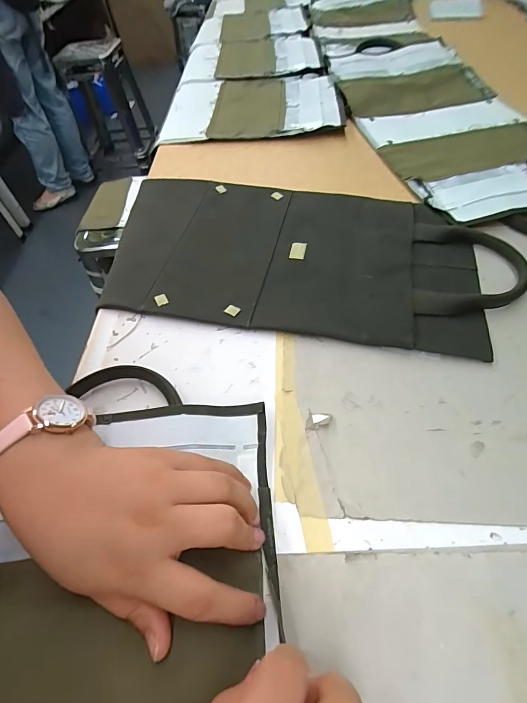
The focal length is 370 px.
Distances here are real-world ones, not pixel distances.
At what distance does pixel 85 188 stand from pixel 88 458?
2260 millimetres

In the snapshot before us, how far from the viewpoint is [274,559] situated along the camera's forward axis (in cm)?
23.1

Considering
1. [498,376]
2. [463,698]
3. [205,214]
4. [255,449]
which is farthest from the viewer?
[205,214]

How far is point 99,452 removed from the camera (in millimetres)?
222

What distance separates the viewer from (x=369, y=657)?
0.201m

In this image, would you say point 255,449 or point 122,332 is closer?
point 255,449

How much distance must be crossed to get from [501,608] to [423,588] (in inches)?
1.67

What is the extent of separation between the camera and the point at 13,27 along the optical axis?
158.0 cm

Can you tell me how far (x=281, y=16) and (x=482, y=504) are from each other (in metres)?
1.314

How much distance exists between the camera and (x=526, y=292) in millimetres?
358

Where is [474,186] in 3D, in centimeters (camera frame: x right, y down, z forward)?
(25.1, -19.6, 44.4)

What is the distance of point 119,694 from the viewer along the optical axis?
0.188 metres

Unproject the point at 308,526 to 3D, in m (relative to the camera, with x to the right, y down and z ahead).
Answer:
(0.029, 0.115, 0.246)

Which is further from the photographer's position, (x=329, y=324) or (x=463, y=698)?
(x=329, y=324)

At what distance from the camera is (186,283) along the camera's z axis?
15.01 inches

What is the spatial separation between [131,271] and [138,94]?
2.526m

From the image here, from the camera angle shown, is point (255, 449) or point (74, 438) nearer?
point (74, 438)

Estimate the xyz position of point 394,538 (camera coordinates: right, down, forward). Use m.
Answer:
(0.083, 0.119, 0.238)

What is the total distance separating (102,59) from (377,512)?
2261mm

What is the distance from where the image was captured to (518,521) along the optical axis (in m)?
0.240

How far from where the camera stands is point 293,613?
0.704ft

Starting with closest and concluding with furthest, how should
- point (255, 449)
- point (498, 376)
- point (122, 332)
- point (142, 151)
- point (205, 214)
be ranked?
point (255, 449) < point (498, 376) < point (122, 332) < point (205, 214) < point (142, 151)

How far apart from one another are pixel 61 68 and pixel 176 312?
2250mm
